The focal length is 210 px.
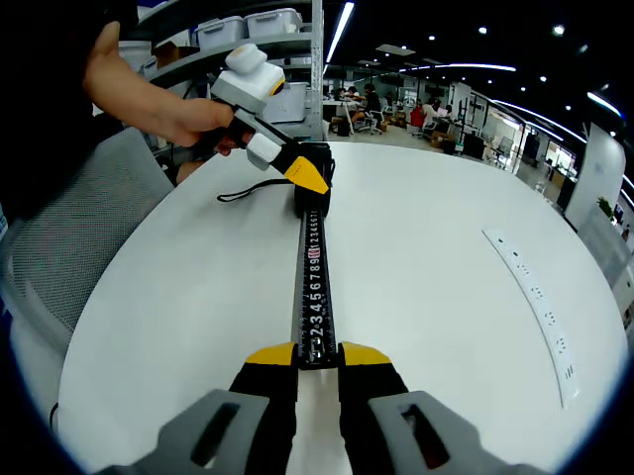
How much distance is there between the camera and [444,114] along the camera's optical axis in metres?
3.71

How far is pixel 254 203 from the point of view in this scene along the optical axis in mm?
300

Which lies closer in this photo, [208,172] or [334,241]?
[334,241]

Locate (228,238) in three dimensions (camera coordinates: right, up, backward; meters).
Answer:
(-0.113, 0.008, -0.237)

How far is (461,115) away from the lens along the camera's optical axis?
348.8cm

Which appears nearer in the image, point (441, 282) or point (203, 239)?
point (441, 282)

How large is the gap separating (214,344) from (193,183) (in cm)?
37.0

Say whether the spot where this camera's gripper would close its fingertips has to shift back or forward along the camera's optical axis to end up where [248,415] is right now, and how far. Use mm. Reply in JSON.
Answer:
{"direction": "back", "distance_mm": 79}

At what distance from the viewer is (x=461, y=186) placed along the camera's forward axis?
1.272 feet

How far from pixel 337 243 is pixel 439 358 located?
0.517ft

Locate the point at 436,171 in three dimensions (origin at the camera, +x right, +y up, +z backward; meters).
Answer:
(0.285, 0.183, -0.442)

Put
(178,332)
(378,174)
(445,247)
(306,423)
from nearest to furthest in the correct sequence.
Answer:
(306,423) → (178,332) → (445,247) → (378,174)

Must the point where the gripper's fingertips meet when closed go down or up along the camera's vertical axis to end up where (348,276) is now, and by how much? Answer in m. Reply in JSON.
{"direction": "up", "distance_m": 0.032}

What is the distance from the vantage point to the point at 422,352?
136mm

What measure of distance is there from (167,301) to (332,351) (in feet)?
0.56

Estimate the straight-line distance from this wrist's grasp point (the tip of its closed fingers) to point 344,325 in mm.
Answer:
36

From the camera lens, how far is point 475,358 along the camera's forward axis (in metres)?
0.12

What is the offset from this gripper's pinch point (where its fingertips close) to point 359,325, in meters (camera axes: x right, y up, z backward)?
(0.026, -0.003, -0.033)

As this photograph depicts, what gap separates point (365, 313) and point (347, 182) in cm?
25.4

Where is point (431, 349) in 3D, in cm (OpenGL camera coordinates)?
(8.9, -8.4, -13.7)

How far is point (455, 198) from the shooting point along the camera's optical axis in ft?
1.10

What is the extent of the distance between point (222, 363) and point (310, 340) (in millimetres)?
76

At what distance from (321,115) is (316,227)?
985mm

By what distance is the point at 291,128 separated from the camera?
3.255 feet

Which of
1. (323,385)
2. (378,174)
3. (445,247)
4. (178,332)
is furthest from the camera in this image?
(378,174)

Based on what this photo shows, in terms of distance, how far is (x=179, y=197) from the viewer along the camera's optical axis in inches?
13.01
